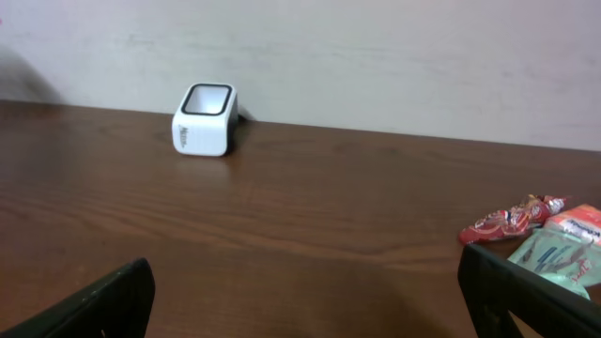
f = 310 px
<question>lateral offset of the pale green packet at (554, 253) from the end effector's fingertips. Give it in cm. Answer in JSON. Positive means right.</question>
<answer>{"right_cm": 24.9}</answer>
<question>How far is the pale green packet at (554, 253) in front of your fingers, counting only the direction they point? Give it in cm. Answer in JSON.</question>
<answer>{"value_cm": 16.3}</answer>
